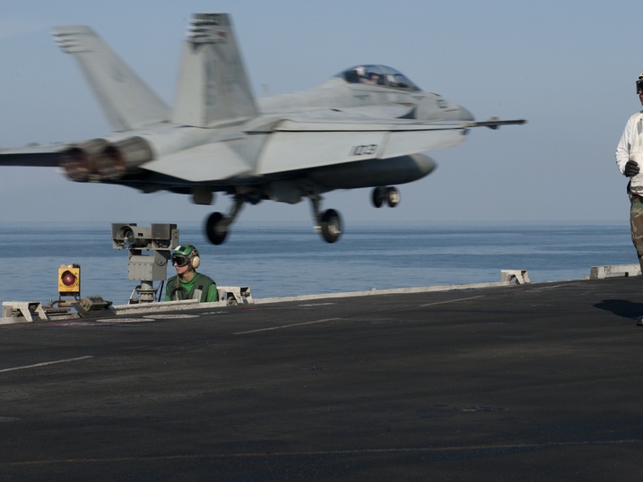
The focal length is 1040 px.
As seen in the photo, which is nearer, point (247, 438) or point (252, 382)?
point (247, 438)

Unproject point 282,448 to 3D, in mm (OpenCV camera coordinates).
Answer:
(-222, 1197, 6021)

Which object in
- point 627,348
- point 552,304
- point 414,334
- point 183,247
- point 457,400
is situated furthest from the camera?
point 183,247

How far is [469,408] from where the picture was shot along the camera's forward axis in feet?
23.7

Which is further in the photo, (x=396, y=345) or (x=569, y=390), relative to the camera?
(x=396, y=345)

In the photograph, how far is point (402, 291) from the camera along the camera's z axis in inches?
932

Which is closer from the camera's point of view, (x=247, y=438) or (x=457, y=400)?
(x=247, y=438)

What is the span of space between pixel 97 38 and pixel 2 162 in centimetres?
424

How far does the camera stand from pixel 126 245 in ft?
107

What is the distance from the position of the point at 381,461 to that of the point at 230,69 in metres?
21.5

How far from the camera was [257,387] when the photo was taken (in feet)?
27.5

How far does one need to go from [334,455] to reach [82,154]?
17.5m

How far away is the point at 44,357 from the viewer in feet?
35.5

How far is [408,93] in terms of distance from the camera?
33043mm

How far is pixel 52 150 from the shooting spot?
24.3 metres

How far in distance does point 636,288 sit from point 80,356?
12905 millimetres

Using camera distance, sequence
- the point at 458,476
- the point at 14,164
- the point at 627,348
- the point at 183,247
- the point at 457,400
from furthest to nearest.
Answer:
the point at 14,164 → the point at 183,247 → the point at 627,348 → the point at 457,400 → the point at 458,476

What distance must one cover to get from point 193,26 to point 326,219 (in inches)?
297

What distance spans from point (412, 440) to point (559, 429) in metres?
0.94

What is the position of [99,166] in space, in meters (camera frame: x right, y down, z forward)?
(-4.73, -1.59, 22.35)

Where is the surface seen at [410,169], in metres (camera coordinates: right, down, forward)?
(2.50, -2.01, 29.25)

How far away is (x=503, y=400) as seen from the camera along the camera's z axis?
7.51 m

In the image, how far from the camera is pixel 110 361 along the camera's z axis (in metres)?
10.3
